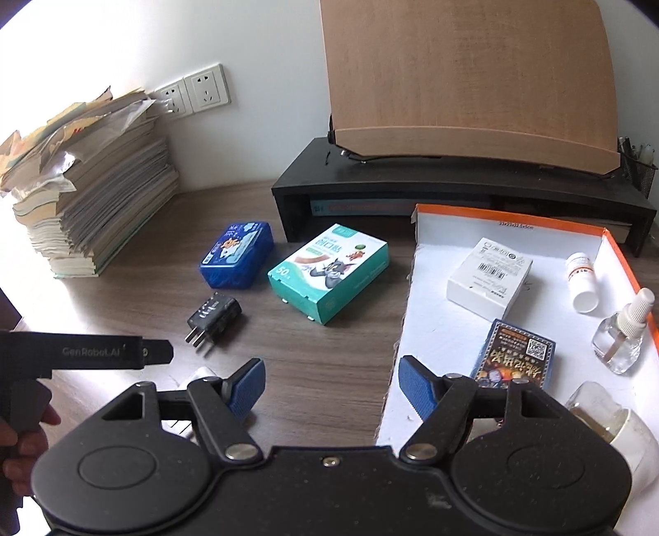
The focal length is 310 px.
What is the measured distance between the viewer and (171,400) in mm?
81

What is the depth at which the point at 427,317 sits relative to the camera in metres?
0.256

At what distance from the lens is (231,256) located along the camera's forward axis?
12.59 inches

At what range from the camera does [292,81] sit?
16.58 inches

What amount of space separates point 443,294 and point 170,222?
48.1cm

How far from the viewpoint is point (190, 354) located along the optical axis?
269 millimetres

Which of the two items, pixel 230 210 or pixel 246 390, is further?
pixel 230 210

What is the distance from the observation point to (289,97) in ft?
1.453

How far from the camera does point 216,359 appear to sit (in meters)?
0.261

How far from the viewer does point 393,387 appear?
21.4cm

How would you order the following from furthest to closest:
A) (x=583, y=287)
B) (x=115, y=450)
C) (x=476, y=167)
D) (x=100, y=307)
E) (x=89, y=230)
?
(x=89, y=230) > (x=100, y=307) > (x=476, y=167) > (x=583, y=287) > (x=115, y=450)

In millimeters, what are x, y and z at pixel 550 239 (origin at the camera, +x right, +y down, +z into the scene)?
(236, -53, 267)

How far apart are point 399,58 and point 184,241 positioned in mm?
396

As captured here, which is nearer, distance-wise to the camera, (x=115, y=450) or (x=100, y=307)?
(x=115, y=450)

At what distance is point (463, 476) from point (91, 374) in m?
0.379

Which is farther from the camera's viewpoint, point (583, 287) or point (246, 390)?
point (583, 287)

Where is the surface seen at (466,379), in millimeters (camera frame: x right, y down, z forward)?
(44, 30, 90)

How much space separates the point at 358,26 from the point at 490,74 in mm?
165

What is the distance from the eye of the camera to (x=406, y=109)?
30.5 centimetres

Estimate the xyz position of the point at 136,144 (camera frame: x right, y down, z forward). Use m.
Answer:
(-0.392, -0.290, 0.475)

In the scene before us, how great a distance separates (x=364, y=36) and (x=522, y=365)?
37.5cm

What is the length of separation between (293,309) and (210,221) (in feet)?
0.890

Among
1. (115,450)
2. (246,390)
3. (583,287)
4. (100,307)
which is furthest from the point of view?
(100,307)
